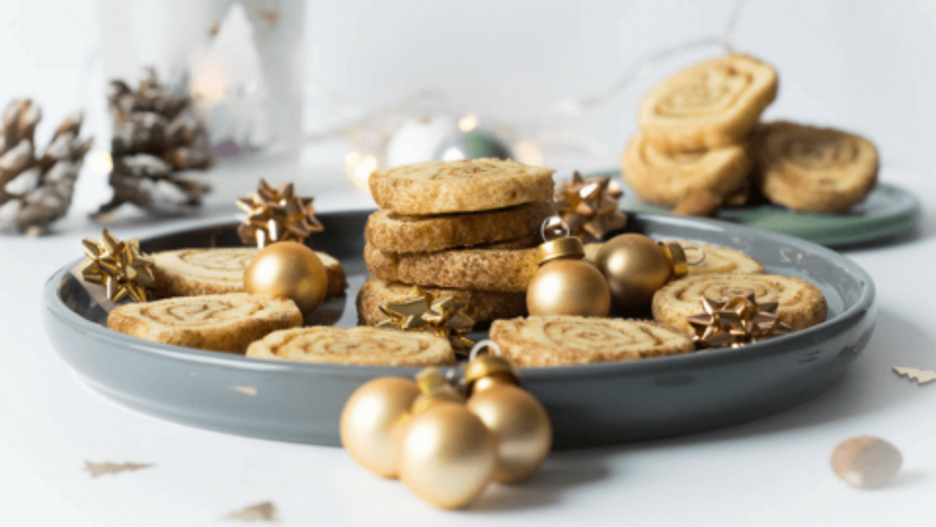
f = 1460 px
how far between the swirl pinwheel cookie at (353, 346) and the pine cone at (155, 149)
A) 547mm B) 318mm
B

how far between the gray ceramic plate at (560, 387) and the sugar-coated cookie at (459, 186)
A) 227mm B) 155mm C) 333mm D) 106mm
D

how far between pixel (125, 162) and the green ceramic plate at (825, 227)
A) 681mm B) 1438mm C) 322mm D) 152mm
C

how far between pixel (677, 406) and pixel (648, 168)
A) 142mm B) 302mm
B

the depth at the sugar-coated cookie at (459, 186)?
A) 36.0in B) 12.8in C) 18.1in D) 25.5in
C

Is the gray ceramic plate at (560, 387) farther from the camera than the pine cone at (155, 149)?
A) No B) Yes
A

